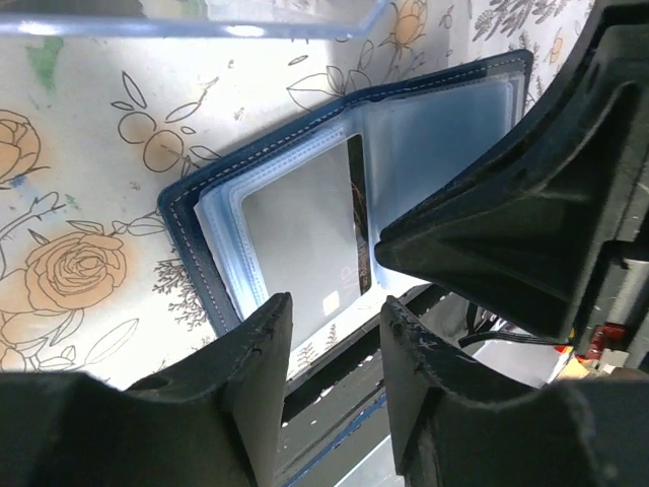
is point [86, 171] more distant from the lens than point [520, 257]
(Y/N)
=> N
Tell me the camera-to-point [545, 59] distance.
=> Estimated at 24.4 centimeters.
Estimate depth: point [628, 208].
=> Somewhere near 10.6 centimeters.
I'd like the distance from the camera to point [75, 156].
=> It's 11.3 centimeters away.
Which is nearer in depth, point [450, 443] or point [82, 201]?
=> Closer: point [450, 443]
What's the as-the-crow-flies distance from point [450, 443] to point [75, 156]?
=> Just about 11.0 centimeters.
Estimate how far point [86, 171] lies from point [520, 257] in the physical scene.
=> roughly 13.6 centimeters
